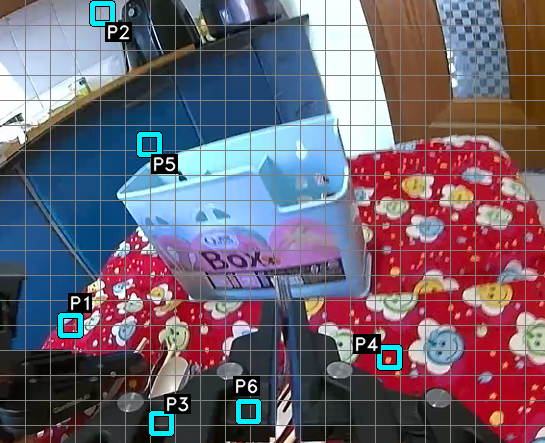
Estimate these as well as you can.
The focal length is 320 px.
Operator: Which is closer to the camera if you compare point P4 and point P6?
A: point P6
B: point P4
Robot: A: point P6
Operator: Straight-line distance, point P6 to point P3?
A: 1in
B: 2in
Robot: A: 1in
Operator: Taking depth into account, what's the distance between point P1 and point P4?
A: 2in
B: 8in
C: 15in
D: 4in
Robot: C: 15in
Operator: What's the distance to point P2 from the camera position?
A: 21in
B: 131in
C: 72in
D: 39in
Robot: D: 39in
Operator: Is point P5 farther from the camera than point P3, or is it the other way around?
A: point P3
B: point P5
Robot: B: point P5
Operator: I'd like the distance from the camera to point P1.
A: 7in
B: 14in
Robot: B: 14in
